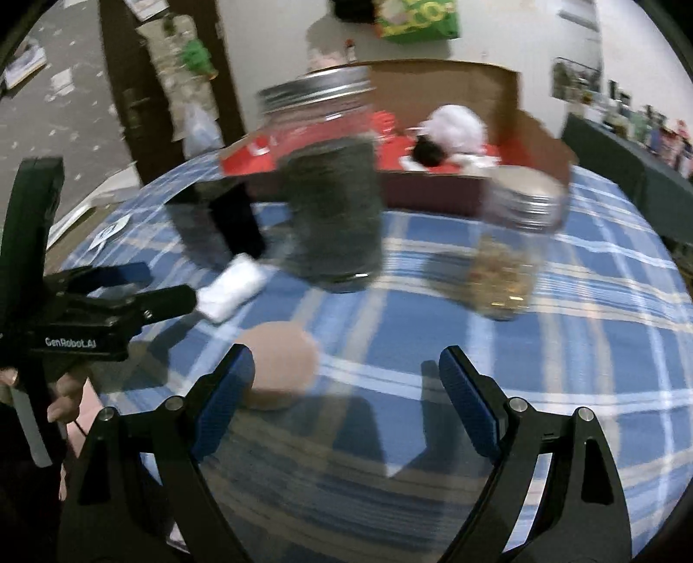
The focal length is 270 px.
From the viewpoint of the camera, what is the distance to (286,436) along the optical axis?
108 millimetres

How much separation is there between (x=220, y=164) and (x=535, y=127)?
0.372 m

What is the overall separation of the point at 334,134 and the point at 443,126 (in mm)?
268

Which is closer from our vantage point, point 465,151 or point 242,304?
point 242,304

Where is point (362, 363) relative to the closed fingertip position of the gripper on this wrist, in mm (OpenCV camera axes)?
(8, 9, 4)

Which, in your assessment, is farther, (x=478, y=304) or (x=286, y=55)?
(x=286, y=55)

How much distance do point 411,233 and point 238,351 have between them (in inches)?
6.14

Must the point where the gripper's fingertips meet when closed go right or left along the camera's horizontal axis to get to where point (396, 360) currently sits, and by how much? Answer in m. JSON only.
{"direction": "right", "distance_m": 0.026}

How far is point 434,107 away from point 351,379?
424 mm

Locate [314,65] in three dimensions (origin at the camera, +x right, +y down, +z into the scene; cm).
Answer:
(-15.1, -107.4, 104.4)

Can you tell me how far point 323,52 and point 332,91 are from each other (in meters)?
1.405

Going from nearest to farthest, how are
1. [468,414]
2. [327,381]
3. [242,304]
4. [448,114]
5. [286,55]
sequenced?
[468,414] < [327,381] < [242,304] < [448,114] < [286,55]

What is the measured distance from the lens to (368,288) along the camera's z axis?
172 millimetres

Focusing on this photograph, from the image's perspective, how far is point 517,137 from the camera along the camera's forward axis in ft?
0.960

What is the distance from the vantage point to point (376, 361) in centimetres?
13.3

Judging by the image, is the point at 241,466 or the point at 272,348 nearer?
the point at 241,466

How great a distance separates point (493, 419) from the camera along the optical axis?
0.204 feet

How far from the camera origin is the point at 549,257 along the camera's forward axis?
16.3 cm

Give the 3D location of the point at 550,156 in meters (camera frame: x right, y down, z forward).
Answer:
(0.197, -0.114, 0.180)

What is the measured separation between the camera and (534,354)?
4.53 inches

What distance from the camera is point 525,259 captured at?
10.9 cm

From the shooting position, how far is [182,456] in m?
0.046

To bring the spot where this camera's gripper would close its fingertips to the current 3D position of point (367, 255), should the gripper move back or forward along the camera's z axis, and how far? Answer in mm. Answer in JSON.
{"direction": "forward", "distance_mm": 30}

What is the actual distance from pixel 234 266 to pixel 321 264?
0.062 m

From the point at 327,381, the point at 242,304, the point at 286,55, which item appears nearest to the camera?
the point at 327,381

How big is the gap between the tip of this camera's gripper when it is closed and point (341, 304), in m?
0.041

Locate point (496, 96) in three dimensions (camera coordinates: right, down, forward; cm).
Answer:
(23.8, -28.1, 29.8)
